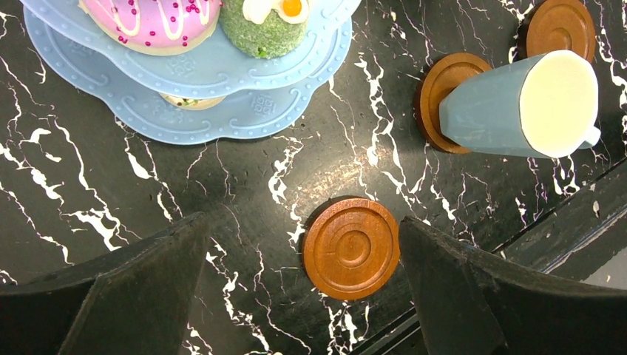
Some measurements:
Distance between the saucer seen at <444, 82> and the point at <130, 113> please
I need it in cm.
30.8 cm
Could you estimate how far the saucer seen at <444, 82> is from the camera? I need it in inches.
13.5 in
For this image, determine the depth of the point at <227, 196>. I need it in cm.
30.4 cm
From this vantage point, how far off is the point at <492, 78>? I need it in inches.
10.6 in
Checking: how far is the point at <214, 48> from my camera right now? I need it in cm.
19.3 cm
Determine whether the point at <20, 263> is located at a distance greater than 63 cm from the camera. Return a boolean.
false
